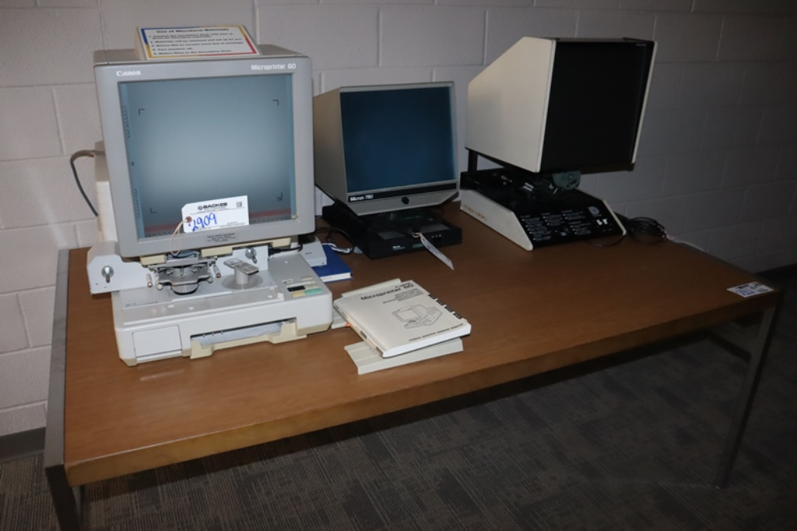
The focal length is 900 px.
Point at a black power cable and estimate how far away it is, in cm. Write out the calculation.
Location: (75, 173)
Opposite edges: (81, 150), (95, 217)
Size in the image = sqrt((95 - 81)^2 + (217 - 150)^2) = 68 px
Real size: about 15.6 cm
Depth = focal length * real size / size in the image = 900 * 15.6 / 68 = 206.5 cm
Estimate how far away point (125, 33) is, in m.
2.08
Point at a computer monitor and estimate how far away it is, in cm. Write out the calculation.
Location: (207, 149)
Opposite edges: (105, 144), (310, 154)
Size in the image = sqrt((310 - 105)^2 + (154 - 144)^2) = 205 px
Real size: about 36.6 cm
Depth = focal length * real size / size in the image = 900 * 36.6 / 205 = 160.7 cm
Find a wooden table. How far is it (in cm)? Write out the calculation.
Location: (324, 374)
Opposite edges: (50, 413), (775, 290)
Size in the image = sqrt((775 - 50)^2 + (413 - 290)^2) = 735 px
Real size: about 139.1 cm
Depth = focal length * real size / size in the image = 900 * 139.1 / 735 = 170.3 cm
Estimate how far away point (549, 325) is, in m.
1.82
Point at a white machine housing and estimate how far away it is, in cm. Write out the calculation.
Location: (208, 306)
Opposite edges: (92, 292), (331, 304)
Size in the image = sqrt((331 - 92)^2 + (304 - 292)^2) = 239 px
Real size: about 44.0 cm
Depth = focal length * real size / size in the image = 900 * 44.0 / 239 = 165.7 cm
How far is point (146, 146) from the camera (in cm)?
156.1
